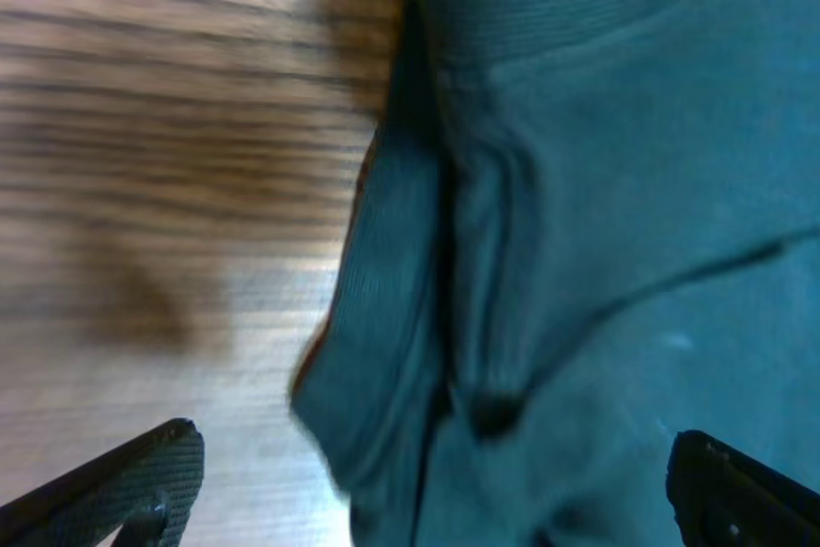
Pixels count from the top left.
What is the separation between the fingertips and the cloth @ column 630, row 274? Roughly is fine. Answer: 67 millimeters.
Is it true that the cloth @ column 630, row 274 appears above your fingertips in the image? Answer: Yes.
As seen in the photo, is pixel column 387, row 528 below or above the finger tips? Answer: Below.
